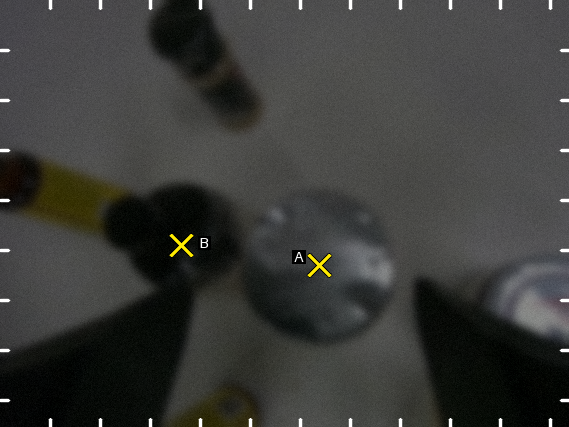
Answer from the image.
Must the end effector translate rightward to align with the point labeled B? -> Nope
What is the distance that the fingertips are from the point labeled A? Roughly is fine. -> Around 17 millimeters
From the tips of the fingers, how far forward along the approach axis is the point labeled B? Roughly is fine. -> Around 34 millimeters
